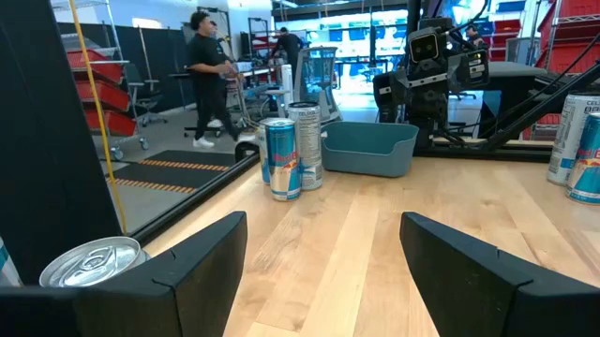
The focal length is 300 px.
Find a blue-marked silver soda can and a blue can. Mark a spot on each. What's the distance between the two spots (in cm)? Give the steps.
Blue-marked silver soda can: at (303, 110), depth: about 55.2 cm
Blue can: at (279, 126), depth: about 52.5 cm
Offset in the image plane: about 5.2 cm
Depth offset = 55.2 - 52.5 = 2.7 cm
Distance = sqrt(offset in the image plane^2 + depth offset^2) = sqrt(5.2^2 + 2.7^2) = 5.9 cm
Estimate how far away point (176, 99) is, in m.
4.793
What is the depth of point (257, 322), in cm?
31.2
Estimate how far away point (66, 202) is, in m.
1.291
